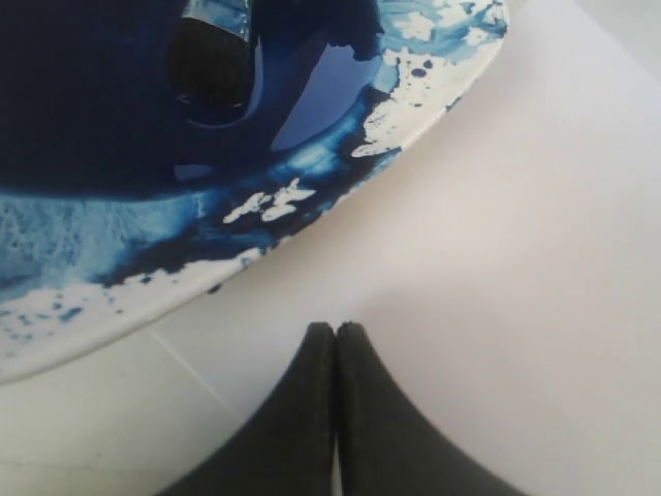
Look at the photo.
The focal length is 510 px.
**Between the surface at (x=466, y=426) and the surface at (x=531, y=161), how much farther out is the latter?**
7.5cm.

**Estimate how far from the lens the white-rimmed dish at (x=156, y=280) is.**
10.0cm.

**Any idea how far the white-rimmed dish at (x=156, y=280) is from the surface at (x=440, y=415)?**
8.4cm.

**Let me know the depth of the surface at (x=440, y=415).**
13.7cm.

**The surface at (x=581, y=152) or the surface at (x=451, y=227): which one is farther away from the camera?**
The surface at (x=581, y=152).

